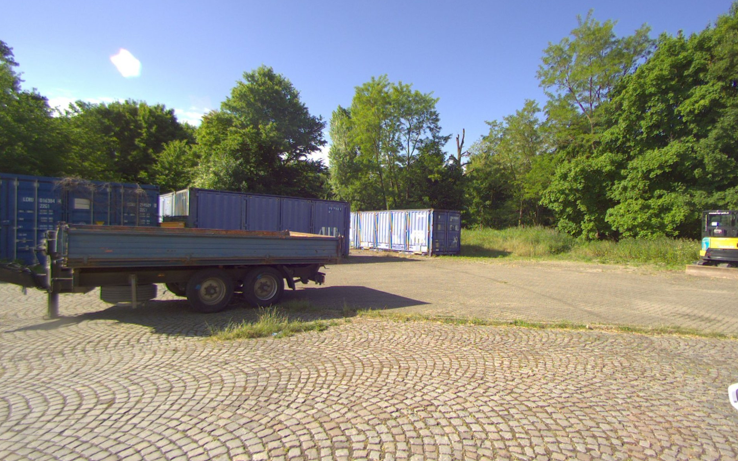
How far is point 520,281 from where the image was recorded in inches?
446

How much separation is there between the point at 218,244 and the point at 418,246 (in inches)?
656

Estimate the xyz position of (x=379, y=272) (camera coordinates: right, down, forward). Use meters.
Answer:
(0.33, 1.29, 12.15)

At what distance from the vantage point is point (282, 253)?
7.44 m

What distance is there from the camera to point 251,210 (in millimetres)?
15471

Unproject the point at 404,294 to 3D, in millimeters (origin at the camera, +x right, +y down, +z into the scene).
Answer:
(811, 1403, 8796)

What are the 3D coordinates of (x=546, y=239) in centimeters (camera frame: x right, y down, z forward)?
(1067, 54, 2305)

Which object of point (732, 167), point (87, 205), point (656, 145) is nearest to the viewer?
point (87, 205)

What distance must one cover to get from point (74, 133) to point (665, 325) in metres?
41.0

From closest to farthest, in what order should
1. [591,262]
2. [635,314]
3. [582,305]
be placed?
1. [635,314]
2. [582,305]
3. [591,262]

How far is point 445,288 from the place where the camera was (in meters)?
9.74

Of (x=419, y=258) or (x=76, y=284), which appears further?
(x=419, y=258)

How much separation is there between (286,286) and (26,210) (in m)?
7.97

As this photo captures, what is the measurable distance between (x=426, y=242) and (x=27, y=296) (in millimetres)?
17573

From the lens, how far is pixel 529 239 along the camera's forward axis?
23.7m

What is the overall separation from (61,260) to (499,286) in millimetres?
9333

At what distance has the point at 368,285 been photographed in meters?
9.72

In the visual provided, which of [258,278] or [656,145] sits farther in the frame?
[656,145]

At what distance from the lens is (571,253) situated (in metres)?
21.5

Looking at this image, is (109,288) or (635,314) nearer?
(109,288)

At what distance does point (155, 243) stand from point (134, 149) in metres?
53.5

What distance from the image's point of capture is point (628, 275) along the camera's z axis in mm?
13422

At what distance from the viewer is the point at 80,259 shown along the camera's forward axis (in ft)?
18.0
